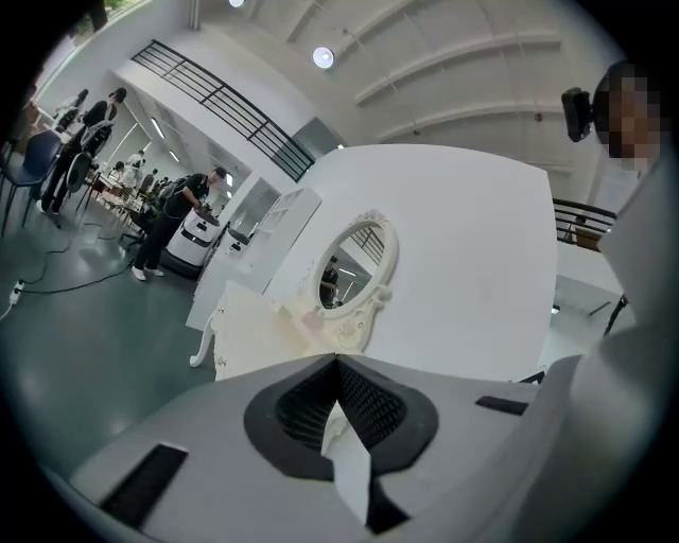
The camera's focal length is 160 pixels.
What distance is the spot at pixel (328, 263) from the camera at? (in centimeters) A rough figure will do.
108 cm
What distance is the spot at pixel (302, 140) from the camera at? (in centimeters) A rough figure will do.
445 cm
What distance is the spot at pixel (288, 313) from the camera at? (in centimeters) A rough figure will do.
87 cm
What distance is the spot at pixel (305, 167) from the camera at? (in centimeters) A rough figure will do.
362 cm
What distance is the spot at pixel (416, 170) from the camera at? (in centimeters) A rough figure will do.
97 cm
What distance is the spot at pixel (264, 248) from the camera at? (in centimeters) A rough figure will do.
152 cm
